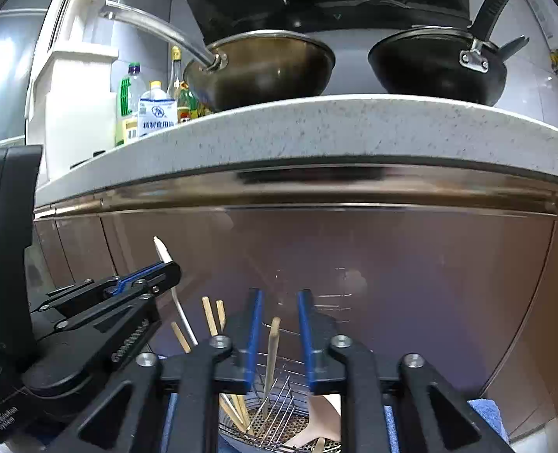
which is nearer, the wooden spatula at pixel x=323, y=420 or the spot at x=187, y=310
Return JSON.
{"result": "wooden spatula at pixel x=323, y=420"}

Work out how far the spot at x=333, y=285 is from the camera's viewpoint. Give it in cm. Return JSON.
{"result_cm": 20.2}

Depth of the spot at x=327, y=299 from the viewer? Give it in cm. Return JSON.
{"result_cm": 20.8}

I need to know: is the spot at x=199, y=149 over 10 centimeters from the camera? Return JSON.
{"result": true}

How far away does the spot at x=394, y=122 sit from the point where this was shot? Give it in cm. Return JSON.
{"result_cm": 14.0}

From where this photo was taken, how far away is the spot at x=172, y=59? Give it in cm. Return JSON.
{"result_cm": 51.5}

